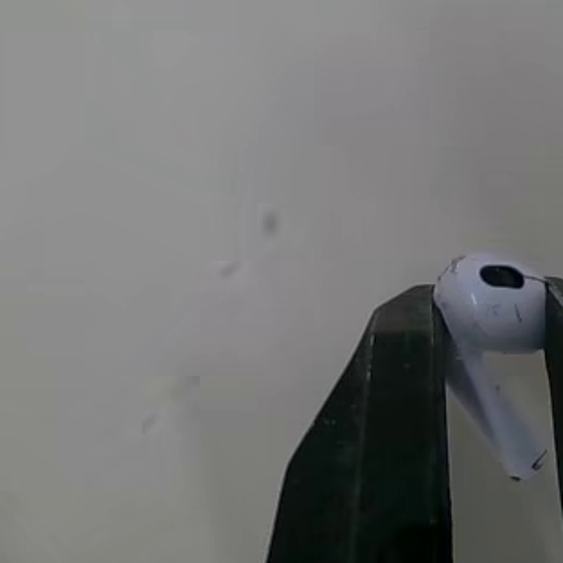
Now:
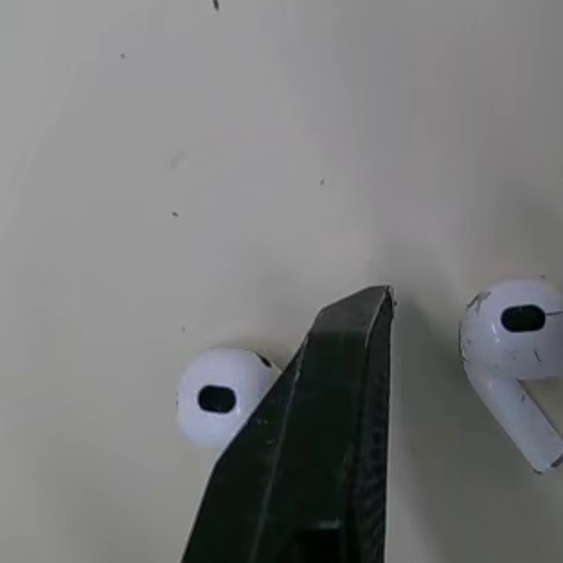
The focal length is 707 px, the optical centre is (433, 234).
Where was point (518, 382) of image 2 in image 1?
moved
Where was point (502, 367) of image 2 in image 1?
moved
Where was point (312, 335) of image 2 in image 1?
on the gripper
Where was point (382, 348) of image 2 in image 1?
on the gripper
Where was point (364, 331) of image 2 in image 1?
on the gripper
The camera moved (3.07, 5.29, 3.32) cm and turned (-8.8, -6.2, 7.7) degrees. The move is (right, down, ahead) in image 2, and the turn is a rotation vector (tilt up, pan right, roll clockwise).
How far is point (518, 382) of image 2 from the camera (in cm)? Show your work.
Same point in image 1: it moved, so can't triangulate
Estimated depth ~ 10.1 cm
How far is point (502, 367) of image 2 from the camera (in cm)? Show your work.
Same point in image 1: it moved, so can't triangulate
Estimated depth ~ 9.8 cm
